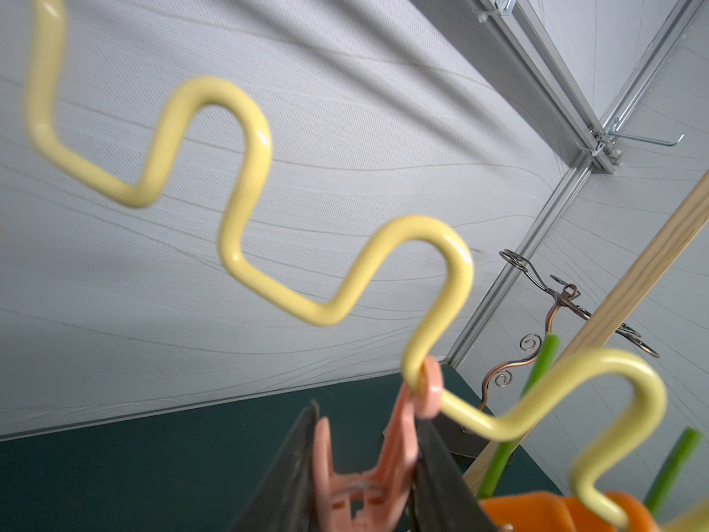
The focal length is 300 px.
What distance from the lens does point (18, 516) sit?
278mm

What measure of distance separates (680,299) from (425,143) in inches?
21.14

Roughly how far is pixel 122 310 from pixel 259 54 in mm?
279

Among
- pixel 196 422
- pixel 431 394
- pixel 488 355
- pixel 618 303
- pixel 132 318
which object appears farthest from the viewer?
pixel 488 355

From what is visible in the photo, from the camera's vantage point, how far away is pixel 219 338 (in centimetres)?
40.6

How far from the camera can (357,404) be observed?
54.3 centimetres

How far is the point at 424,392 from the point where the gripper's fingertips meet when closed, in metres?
0.026

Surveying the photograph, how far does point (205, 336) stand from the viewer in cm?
39.5

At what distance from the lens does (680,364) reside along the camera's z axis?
0.500 m

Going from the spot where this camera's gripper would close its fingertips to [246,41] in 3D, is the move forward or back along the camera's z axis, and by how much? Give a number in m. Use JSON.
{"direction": "forward", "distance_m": 0.155}

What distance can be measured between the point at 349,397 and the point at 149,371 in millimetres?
314

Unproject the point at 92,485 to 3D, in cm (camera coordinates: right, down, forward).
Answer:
(-26.1, 20.6, 31.3)

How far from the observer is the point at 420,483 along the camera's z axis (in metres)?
0.074

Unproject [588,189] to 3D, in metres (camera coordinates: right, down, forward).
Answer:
(0.514, -0.156, 0.629)

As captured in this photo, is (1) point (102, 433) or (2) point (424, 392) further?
(1) point (102, 433)

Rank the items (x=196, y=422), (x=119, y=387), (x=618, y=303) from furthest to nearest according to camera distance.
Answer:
1. (x=196, y=422)
2. (x=119, y=387)
3. (x=618, y=303)

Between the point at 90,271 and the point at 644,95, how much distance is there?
3.043 feet

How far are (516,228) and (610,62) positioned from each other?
0.313m

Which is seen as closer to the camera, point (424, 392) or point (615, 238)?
point (424, 392)

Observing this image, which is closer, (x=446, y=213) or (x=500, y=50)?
(x=500, y=50)

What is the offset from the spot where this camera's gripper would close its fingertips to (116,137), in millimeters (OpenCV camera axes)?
(-198, -147, 151)

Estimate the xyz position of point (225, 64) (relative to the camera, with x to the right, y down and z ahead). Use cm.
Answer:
(-11.0, -16.1, 25.4)

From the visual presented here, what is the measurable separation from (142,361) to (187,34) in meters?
0.328

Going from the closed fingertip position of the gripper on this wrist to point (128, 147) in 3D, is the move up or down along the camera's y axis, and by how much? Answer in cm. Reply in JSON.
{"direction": "up", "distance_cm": 14.1}

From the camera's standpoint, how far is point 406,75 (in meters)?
0.334

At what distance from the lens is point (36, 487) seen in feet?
0.973

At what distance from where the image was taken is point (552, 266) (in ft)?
2.188
